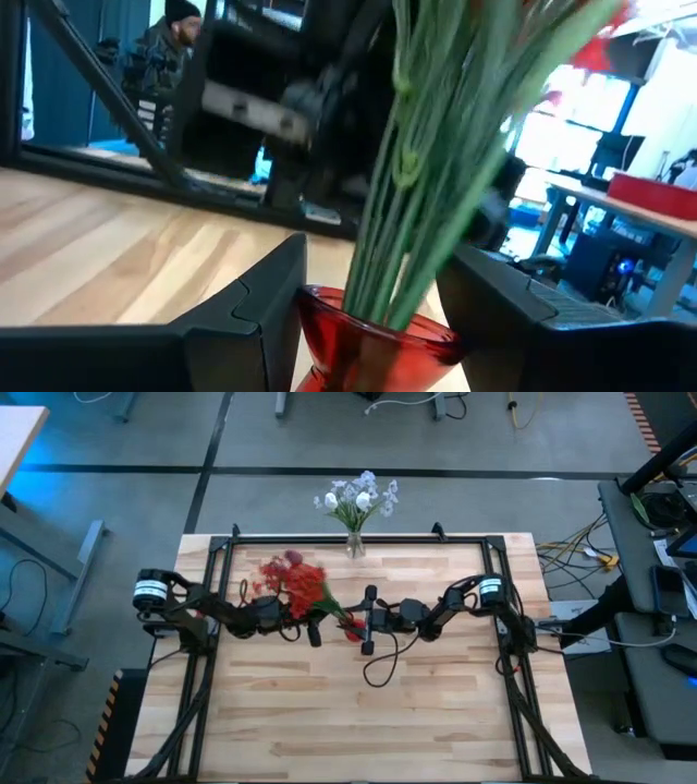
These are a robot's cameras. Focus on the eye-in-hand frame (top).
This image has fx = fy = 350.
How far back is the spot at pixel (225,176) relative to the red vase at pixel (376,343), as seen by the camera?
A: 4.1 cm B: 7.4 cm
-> B
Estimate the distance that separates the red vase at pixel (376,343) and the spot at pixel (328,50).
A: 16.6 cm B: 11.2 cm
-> B
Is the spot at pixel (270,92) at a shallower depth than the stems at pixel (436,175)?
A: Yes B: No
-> B
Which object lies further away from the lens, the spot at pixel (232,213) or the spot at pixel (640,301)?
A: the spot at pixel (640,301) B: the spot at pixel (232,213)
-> A
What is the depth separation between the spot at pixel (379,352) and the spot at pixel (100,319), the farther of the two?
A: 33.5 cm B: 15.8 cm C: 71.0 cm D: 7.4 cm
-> B
